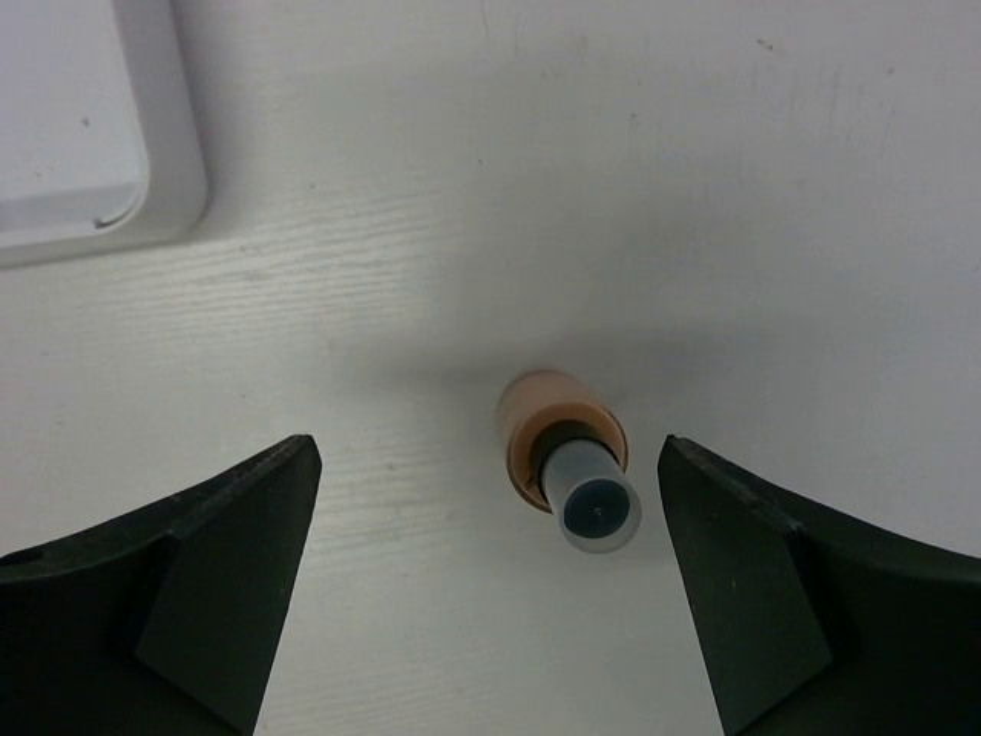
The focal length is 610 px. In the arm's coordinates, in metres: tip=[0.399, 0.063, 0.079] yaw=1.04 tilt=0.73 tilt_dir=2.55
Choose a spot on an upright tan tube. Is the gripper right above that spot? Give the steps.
Upright tan tube: at (540, 397)
Going straight down, the gripper lands at: (477, 395)
Offset right in the picture ≈ 0.019 m
Offset up in the picture ≈ 0.005 m
Picture right, in the arm's axes = (cos(yaw), sin(yaw)) = (cos(1.04), sin(1.04)) = (0.506, 0.862)
Picture up, in the arm's axes = (-sin(yaw), cos(yaw)) = (-0.862, 0.506)
Move = offset right × picture right + offset up × picture up = 0.019 × (0.506, 0.862) + 0.005 × (-0.862, 0.506) = (0.005, 0.019) m
New position = tip + move = (0.399, 0.063) + (0.005, 0.019) = (0.404, 0.082) m
Length of the move = √(0.005² + 0.019²) = 0.01965 m
Lined up (within 0.02 m)? 0.01965 < 0.02, so yes
